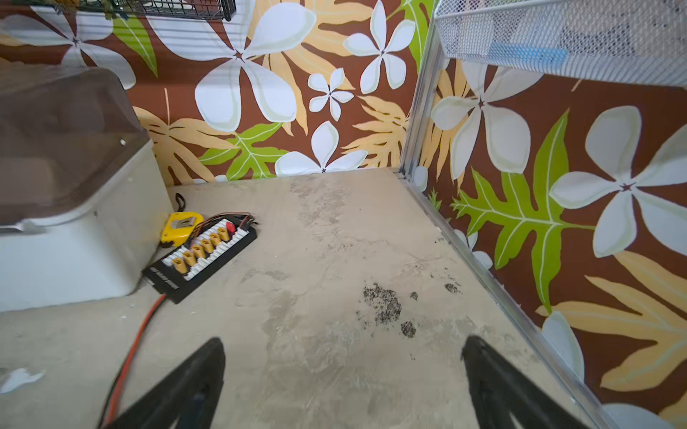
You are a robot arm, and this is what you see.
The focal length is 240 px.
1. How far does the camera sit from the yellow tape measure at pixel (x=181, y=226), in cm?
37.4 centimeters.
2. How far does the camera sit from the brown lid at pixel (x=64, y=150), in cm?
21.8 centimeters.
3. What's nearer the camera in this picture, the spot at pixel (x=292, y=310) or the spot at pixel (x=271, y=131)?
The spot at pixel (x=292, y=310).
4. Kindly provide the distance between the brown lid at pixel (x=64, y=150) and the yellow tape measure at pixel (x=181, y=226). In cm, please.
17.1 centimeters.
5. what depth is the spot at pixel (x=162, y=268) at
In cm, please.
32.3 centimeters.
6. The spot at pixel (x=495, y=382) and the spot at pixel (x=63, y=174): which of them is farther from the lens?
The spot at pixel (x=63, y=174).
